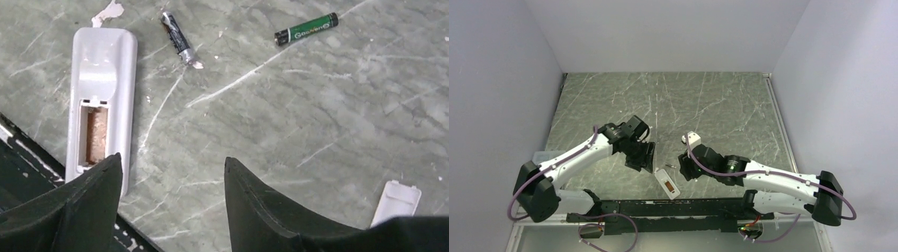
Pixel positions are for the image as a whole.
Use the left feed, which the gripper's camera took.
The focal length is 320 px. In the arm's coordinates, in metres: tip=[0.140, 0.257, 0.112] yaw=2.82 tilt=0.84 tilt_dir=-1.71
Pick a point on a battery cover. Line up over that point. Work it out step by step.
Battery cover: pixel (396, 202)
Where the gripper would land: (204, 140)
Offset right in the picture ~ 0.138 m
Offset up in the picture ~ -0.041 m
Picture right, in the arm's axes = (cos(yaw), sin(yaw)) = (cos(2.82), sin(2.82)) = (-0.949, 0.316)
Picture up, in the arm's axes = (-sin(yaw), cos(yaw)) = (-0.316, -0.949)
Move = offset right * picture right + offset up * picture up = 0.138 * (-0.949, 0.316) + (-0.041) * (-0.316, -0.949) = (-0.118, 0.083) m
Target = tip + move = (0.140, 0.257) + (-0.118, 0.083) = (0.022, 0.340) m
Length of the move = sqrt((-0.118)**2 + 0.083**2) = 0.144 m
Lined up to begin with (within 0.02 m)? 0.144 >= 0.02, so no
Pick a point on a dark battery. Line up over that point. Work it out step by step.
Dark battery: pixel (178, 38)
Where the gripper would land: (204, 140)
Offset right in the picture ~ -0.018 m
Offset up in the picture ~ 0.076 m
Picture right, in the arm's axes = (cos(yaw), sin(yaw)) = (cos(2.82), sin(2.82)) = (-0.949, 0.316)
Picture up, in the arm's axes = (-sin(yaw), cos(yaw)) = (-0.316, -0.949)
Move = offset right * picture right + offset up * picture up = -0.018 * (-0.949, 0.316) + 0.076 * (-0.316, -0.949) = (-0.007, -0.078) m
Target = tip + move = (0.140, 0.257) + (-0.007, -0.078) = (0.133, 0.179) m
Length of the move = sqrt((-0.007)**2 + (-0.078)**2) = 0.078 m
Lined up to begin with (within 0.02 m)? 0.078 >= 0.02, so no
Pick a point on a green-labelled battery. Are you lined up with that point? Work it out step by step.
Green-labelled battery: pixel (306, 29)
Where the gripper would land: (204, 140)
Offset right in the picture ~ 0.072 m
Offset up in the picture ~ 0.080 m
Picture right, in the arm's axes = (cos(yaw), sin(yaw)) = (cos(2.82), sin(2.82)) = (-0.949, 0.316)
Picture up, in the arm's axes = (-sin(yaw), cos(yaw)) = (-0.316, -0.949)
Move = offset right * picture right + offset up * picture up = 0.072 * (-0.949, 0.316) + 0.080 * (-0.316, -0.949) = (-0.094, -0.053) m
Target = tip + move = (0.140, 0.257) + (-0.094, -0.053) = (0.046, 0.204) m
Length of the move = sqrt((-0.094)**2 + (-0.053)**2) = 0.108 m
Lined up (within 0.02 m)? 0.108 >= 0.02, so no
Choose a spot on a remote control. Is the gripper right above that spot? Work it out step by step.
Remote control: pixel (100, 105)
Where the gripper would land: (204, 140)
Offset right in the picture ~ -0.073 m
Offset up in the picture ~ 0.027 m
Picture right, in the arm's axes = (cos(yaw), sin(yaw)) = (cos(2.82), sin(2.82)) = (-0.949, 0.316)
Picture up, in the arm's axes = (-sin(yaw), cos(yaw)) = (-0.316, -0.949)
Move = offset right * picture right + offset up * picture up = -0.073 * (-0.949, 0.316) + 0.027 * (-0.316, -0.949) = (0.061, -0.049) m
Target = tip + move = (0.140, 0.257) + (0.061, -0.049) = (0.201, 0.208) m
Length of the move = sqrt(0.061**2 + (-0.049)**2) = 0.078 m
Lined up (within 0.02 m)? 0.078 >= 0.02, so no
